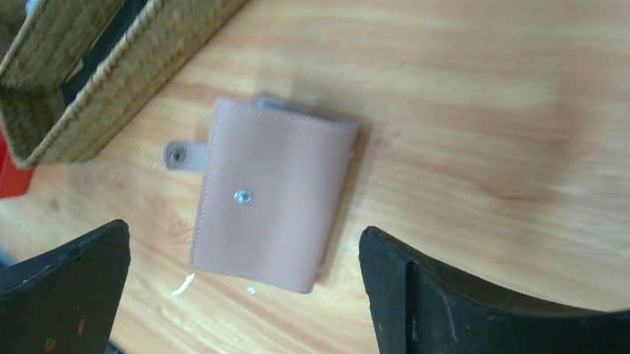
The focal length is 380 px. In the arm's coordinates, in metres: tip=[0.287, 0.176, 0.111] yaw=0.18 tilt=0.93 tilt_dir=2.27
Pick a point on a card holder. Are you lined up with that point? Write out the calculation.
Card holder: at (277, 155)
Going straight down, the gripper lands at: (326, 202)
Offset right in the image ≈ -0.020 m
Offset up in the image ≈ 0.027 m
Image right, in the arm's axes = (cos(yaw), sin(yaw)) = (cos(0.18), sin(0.18)) = (0.984, 0.179)
Image up, in the arm's axes = (-sin(yaw), cos(yaw)) = (-0.179, 0.984)
Move = offset right × image right + offset up × image up = -0.020 × (0.984, 0.179) + 0.027 × (-0.179, 0.984) = (-0.025, 0.023) m
New position = tip + move = (0.287, 0.176) + (-0.025, 0.023) = (0.262, 0.199) m
Distance to move = √((-0.025)² + 0.023²) = 0.034 m
Lined up (within 0.02 m)? 0.034 ≥ 0.02, so no
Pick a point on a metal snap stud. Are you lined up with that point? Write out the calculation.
Metal snap stud: at (242, 197)
Going straight down, the gripper lands at: (326, 202)
Offset right in the image ≈ -0.041 m
Offset up in the image ≈ 0.003 m
Image right, in the arm's axes = (cos(yaw), sin(yaw)) = (cos(0.18), sin(0.18)) = (0.984, 0.179)
Image up, in the arm's axes = (-sin(yaw), cos(yaw)) = (-0.179, 0.984)
Move = offset right × image right + offset up × image up = -0.041 × (0.984, 0.179) + 0.003 × (-0.179, 0.984) = (-0.041, -0.004) m
New position = tip + move = (0.287, 0.176) + (-0.041, -0.004) = (0.246, 0.172) m
Distance to move = √((-0.041)² + (-0.004)²) = 0.041 m
Lined up (within 0.02 m)? 0.041 ≥ 0.02, so no
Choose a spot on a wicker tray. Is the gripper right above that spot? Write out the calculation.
Wicker tray: at (79, 60)
Going straight down, the gripper lands at: (326, 202)
Offset right in the image ≈ -0.255 m
Offset up in the image ≈ 0.110 m
Image right, in the arm's axes = (cos(yaw), sin(yaw)) = (cos(0.18), sin(0.18)) = (0.984, 0.179)
Image up, in the arm's axes = (-sin(yaw), cos(yaw)) = (-0.179, 0.984)
Move = offset right × image right + offset up × image up = -0.255 × (0.984, 0.179) + 0.110 × (-0.179, 0.984) = (-0.271, 0.063) m
New position = tip + move = (0.287, 0.176) + (-0.271, 0.063) = (0.016, 0.239) m
Distance to move = √((-0.271)² + 0.063²) = 0.278 m
Lined up (within 0.02 m)? 0.278 ≥ 0.02, so no
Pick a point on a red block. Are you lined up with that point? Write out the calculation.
Red block: at (8, 179)
Going straight down, the gripper lands at: (326, 202)
Offset right in the image ≈ -0.387 m
Offset up in the image ≈ -0.006 m, ignoring height (the point only appears above the landing spot because of the viewpoint)
Image right, in the arm's axes = (cos(yaw), sin(yaw)) = (cos(0.18), sin(0.18)) = (0.984, 0.179)
Image up, in the arm's axes = (-sin(yaw), cos(yaw)) = (-0.179, 0.984)
Move = offset right × image right + offset up × image up = -0.387 × (0.984, 0.179) + (-0.006) × (-0.179, 0.984) = (-0.380, -0.075) m
New position = tip + move = (0.287, 0.176) + (-0.380, -0.075) = (-0.093, 0.101) m
Distance to move = √((-0.380)² + (-0.075)²) = 0.387 m
Lined up (within 0.02 m)? 0.387 ≥ 0.02, so no
